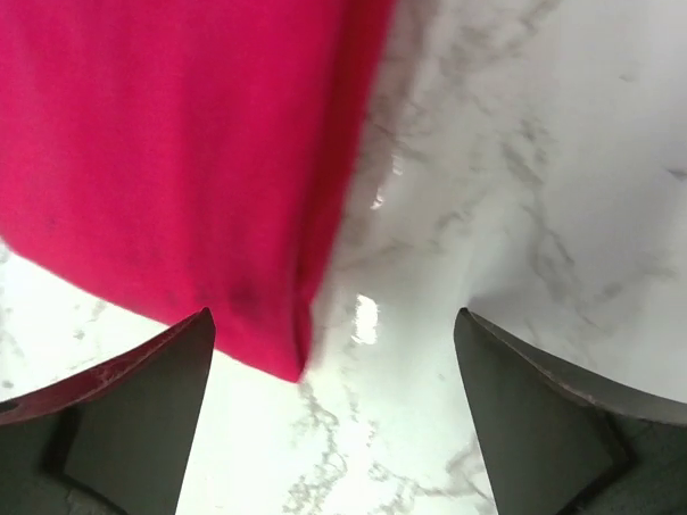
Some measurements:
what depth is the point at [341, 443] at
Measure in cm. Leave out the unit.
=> 19.0
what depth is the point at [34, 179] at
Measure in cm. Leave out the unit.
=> 17.7
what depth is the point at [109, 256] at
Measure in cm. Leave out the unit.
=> 16.7
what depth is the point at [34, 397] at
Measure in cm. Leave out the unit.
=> 8.0
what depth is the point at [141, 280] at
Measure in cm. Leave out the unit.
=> 16.6
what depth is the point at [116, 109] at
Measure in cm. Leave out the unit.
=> 14.4
